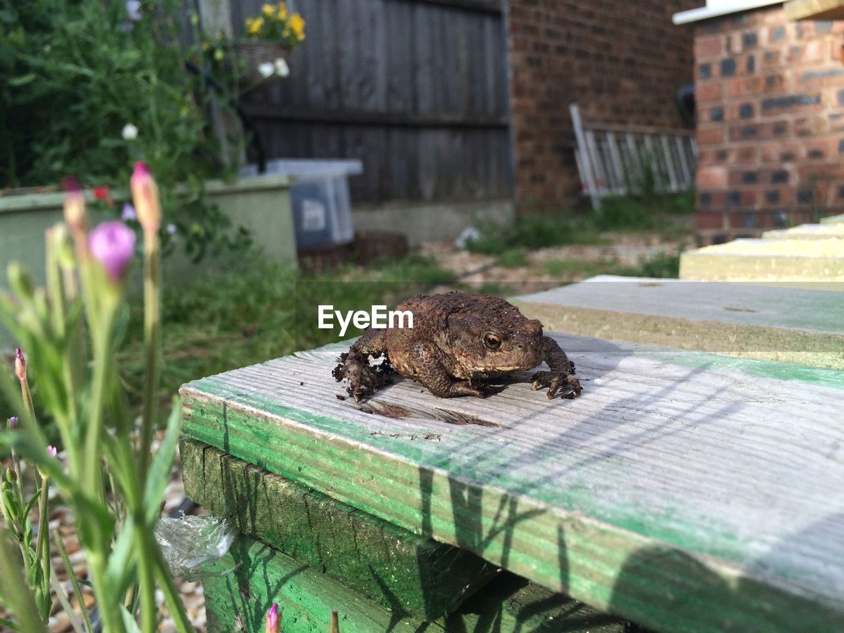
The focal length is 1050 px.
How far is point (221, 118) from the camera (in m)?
4.212
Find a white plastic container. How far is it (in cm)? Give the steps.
Location: (317, 198)
Opposite edges: (295, 159), (343, 243)
Size in the image = sqrt((343 - 295)**2 + (243 - 159)**2) = 97 px
Physical size ~ 40.5 cm
Depth = focal length * physical size / size in the image = 1050 * 40.5 / 97 = 438.4 cm
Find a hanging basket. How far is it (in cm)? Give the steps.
Location: (252, 62)
Opposite edges: (227, 70), (289, 51)
Size in the image = sqrt((289 - 227)**2 + (70 - 51)**2) = 65 px
Physical size ~ 24.5 cm
Depth = focal length * physical size / size in the image = 1050 * 24.5 / 65 = 395.8 cm
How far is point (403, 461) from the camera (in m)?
1.177
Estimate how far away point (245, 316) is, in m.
3.111
